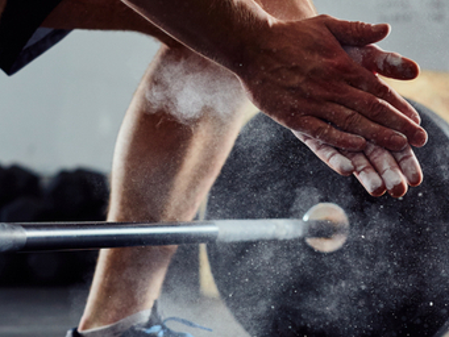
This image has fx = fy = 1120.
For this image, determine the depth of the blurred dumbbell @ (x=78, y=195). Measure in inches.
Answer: Around 132.7 inches.
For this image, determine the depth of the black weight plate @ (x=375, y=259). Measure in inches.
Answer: Around 64.1 inches.
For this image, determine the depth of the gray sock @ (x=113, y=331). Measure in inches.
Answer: Around 60.1 inches.
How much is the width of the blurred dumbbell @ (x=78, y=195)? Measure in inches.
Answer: Around 6.1 inches.
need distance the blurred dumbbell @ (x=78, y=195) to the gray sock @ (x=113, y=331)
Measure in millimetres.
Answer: Around 1886 millimetres.
